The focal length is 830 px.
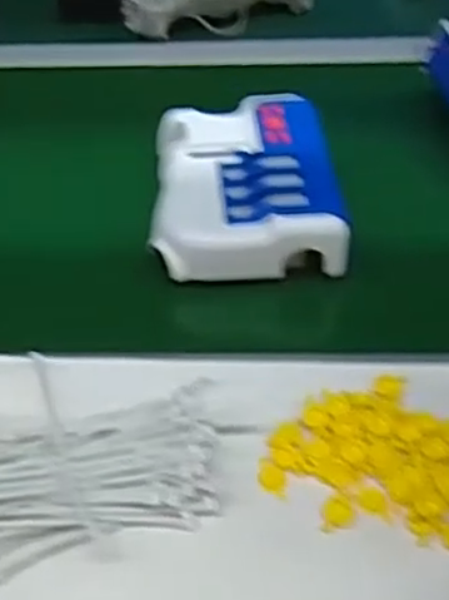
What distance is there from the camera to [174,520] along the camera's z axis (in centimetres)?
50.5

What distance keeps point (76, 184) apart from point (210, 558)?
54.5 centimetres

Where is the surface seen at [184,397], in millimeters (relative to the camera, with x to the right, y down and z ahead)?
(-27, 62, 549)

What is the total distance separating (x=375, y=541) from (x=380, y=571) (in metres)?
0.02

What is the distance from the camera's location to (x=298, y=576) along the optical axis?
507 millimetres

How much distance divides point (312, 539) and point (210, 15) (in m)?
0.62

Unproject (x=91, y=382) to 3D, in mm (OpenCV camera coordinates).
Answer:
(-87, 53, 550)

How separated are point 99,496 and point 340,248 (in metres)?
0.25

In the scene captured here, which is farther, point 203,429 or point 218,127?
point 218,127

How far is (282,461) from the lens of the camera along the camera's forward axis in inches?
21.25

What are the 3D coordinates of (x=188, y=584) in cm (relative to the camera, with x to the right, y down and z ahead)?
(-2.2, 16.4, 50.9)

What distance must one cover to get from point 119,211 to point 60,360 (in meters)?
0.41

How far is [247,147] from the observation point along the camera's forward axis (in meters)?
0.68

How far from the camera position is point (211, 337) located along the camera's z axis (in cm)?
64.8

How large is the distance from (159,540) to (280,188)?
27.0cm

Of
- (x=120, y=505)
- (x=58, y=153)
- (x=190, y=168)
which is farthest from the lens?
(x=58, y=153)

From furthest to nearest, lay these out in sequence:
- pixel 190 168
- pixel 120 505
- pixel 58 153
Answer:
pixel 58 153
pixel 190 168
pixel 120 505

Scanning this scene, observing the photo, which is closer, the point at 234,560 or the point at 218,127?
the point at 234,560

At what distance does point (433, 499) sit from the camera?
0.52 meters

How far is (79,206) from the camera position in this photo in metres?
0.96

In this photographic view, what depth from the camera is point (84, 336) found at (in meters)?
0.98

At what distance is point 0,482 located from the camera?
1.601ft

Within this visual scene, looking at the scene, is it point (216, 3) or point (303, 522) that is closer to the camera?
point (303, 522)
